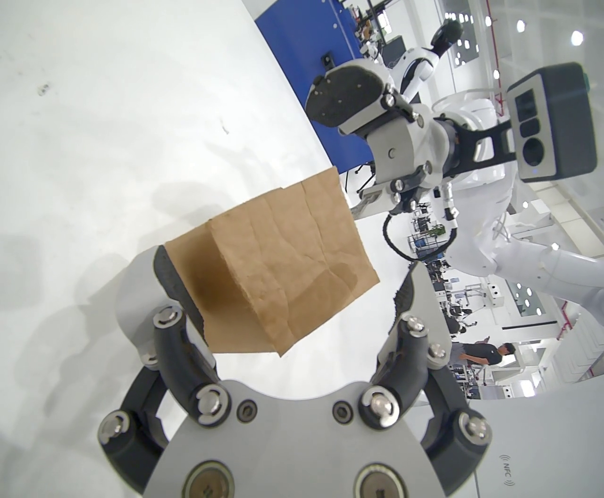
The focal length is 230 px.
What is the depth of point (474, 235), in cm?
34.7
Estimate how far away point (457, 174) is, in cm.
22.5
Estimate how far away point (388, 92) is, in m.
0.16
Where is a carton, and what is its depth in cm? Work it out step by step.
Position in the image: (283, 264)
Edge pixels: (247, 201), (307, 335)
Span in pixels = sqrt((307 - 247)^2 + (335 - 201)^2) = 147 px
Physical span ≈ 8.0 cm
Distance = focal length * physical span / span in pixels = 230 * 8.0 / 147 = 12.5 cm
